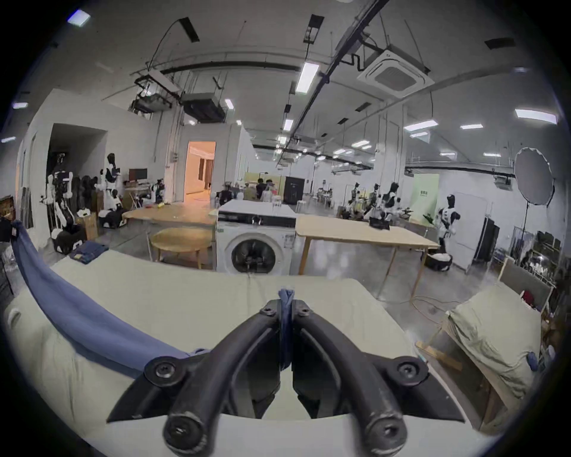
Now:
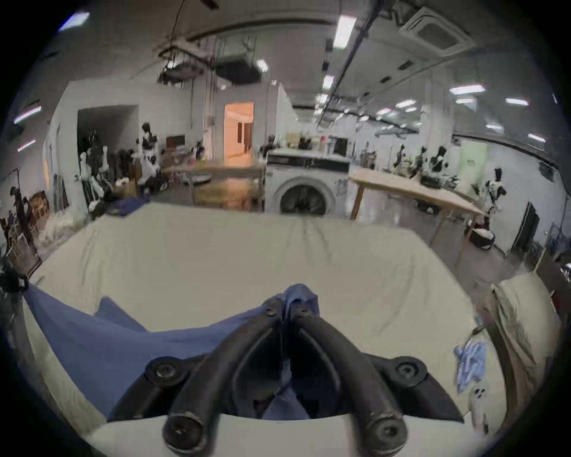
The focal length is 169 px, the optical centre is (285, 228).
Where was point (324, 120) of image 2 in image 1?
[284, 159]
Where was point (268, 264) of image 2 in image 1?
[215, 327]
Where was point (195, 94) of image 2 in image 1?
[162, 128]
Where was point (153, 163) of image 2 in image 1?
[115, 197]
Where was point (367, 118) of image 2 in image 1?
[324, 157]
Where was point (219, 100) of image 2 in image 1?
[183, 136]
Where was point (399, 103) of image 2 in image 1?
[354, 143]
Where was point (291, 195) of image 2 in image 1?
[242, 247]
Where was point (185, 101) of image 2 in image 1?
[151, 133]
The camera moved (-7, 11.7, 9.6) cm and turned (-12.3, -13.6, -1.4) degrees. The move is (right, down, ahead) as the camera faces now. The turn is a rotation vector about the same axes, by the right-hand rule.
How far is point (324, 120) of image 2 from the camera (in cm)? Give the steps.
Match in image 1: (284, 159)
Lens distortion: too large to triangulate
Depth ~ 638.1 cm
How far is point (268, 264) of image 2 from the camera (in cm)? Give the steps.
Match in image 1: (215, 327)
Lens distortion: too large to triangulate
Depth ~ 51.0 cm
